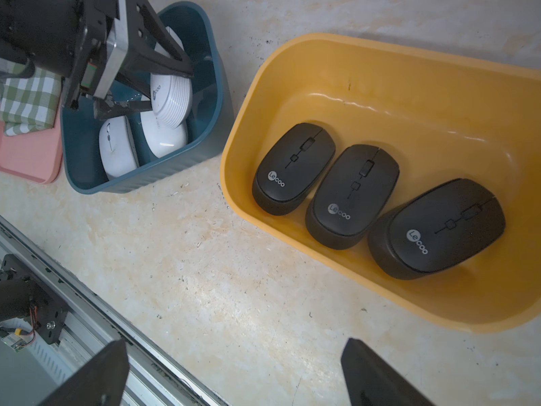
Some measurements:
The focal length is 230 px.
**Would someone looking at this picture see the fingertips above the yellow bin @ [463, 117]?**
No.

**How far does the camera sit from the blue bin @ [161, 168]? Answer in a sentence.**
The camera is separated from the blue bin @ [161, 168] by 27.0 cm.

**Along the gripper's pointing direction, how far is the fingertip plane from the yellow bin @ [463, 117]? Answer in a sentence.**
The gripper's remaining advance to be level with the yellow bin @ [463, 117] is 14.2 cm.

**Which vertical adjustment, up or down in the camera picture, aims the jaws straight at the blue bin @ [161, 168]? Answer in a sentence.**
As shown by the wrist cam, the gripper reaches the blue bin @ [161, 168] in aim by moving up.

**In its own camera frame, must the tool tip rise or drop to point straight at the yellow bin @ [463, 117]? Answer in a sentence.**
To face the yellow bin @ [463, 117] head-on, the arm should shift in its camera frame up.

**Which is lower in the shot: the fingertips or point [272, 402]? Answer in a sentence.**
Point [272, 402] is lower in the shot.

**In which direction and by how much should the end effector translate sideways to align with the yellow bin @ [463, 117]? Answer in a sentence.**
To line the gripper up with the yellow bin @ [463, 117], it needs to move 18.8 cm to the right.

